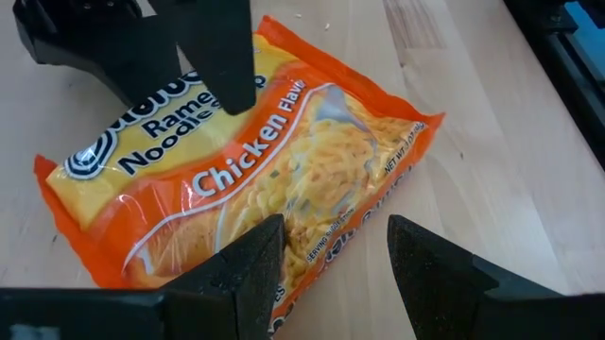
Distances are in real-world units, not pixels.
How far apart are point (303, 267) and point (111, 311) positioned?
0.086 metres

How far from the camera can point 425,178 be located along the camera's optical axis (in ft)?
0.496

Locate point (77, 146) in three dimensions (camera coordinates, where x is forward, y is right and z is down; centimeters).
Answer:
(15.6, -11.7, -1.3)

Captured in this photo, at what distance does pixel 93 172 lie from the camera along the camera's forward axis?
0.398 feet

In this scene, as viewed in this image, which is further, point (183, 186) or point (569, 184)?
point (569, 184)

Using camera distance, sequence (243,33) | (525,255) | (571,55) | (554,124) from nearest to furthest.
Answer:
(243,33) → (525,255) → (554,124) → (571,55)

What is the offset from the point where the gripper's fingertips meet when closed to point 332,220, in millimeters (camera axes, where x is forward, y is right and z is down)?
(14, 1, 0)

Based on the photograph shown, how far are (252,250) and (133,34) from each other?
0.463 ft

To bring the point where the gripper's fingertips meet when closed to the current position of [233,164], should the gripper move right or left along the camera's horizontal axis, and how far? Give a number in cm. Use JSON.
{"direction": "left", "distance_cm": 4.0}

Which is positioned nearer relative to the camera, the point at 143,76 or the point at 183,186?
the point at 183,186

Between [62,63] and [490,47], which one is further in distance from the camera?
[490,47]

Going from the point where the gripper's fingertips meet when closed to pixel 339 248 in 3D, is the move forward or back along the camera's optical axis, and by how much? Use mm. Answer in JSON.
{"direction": "forward", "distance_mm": 19}

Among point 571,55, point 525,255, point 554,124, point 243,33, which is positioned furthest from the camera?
point 571,55

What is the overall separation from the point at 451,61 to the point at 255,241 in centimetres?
17.3

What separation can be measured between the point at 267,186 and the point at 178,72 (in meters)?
0.086

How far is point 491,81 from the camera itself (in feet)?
0.597

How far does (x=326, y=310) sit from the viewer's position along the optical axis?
0.123m

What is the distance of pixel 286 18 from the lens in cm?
20.4

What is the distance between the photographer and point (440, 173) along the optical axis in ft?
0.501

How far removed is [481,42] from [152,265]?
0.225 m

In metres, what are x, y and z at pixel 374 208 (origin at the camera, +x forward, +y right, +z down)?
(0.139, 0.032, 0.016)

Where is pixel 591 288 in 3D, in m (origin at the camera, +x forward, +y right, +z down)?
(0.129, 0.122, 0.049)

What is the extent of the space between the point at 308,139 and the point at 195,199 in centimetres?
5.3

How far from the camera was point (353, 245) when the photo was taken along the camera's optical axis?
13.6 centimetres

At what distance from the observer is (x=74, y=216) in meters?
0.119

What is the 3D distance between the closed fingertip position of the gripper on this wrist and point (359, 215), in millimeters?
26

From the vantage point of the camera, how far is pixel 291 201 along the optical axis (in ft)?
0.398
